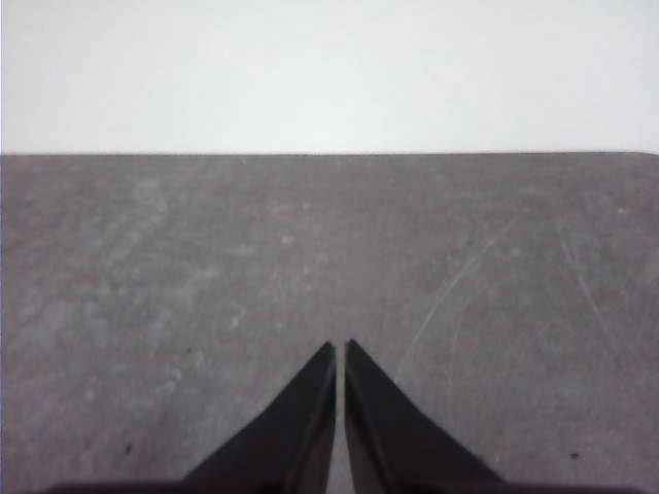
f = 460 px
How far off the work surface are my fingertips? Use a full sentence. The tool tip's height over the work surface is 5.7 inches.
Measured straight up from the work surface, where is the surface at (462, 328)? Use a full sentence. Relative to the work surface, the height of the surface at (462, 328) is 0.0 inches.
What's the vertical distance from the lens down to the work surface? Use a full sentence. The lens's height over the work surface is 9.1 inches.
